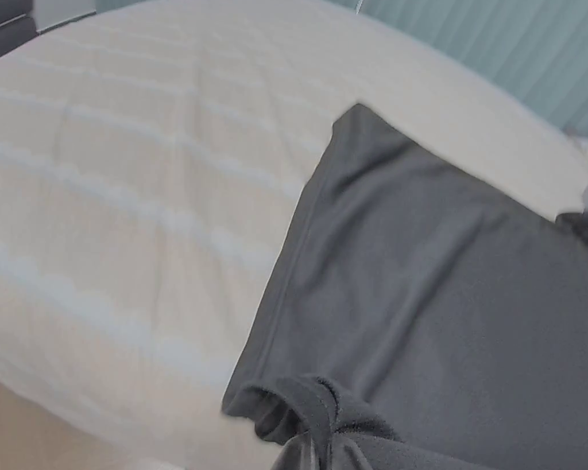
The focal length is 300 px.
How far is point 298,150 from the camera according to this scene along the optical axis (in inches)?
11.19

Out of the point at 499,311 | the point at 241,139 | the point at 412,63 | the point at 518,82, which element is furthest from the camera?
the point at 518,82

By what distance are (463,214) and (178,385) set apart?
0.292m

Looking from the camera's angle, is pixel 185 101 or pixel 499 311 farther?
pixel 185 101

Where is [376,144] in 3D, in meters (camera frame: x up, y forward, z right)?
(0.095, 0.301, 0.084)

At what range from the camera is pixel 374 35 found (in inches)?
31.20

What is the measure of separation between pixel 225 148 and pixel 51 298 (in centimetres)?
17.6

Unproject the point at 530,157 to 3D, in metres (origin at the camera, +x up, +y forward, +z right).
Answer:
(0.193, 0.542, 0.511)

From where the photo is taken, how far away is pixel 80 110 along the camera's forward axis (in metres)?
0.249

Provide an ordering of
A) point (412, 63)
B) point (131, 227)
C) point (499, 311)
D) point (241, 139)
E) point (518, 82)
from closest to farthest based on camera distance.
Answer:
point (131, 227), point (499, 311), point (241, 139), point (412, 63), point (518, 82)

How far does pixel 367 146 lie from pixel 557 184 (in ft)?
1.758

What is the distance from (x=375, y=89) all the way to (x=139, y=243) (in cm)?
43.2

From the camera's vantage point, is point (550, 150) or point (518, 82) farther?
point (518, 82)

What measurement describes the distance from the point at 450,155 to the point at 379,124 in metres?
0.130

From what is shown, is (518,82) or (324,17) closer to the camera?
(324,17)

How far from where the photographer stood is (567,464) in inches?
5.44

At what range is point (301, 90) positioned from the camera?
372 millimetres

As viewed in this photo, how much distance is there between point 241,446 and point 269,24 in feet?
2.330

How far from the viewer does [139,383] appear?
13.7 cm

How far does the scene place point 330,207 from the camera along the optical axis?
0.233 meters

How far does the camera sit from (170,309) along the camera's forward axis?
0.157 m

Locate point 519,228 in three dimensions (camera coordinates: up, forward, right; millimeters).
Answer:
(18, 307, 273)

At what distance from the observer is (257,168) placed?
0.252 meters
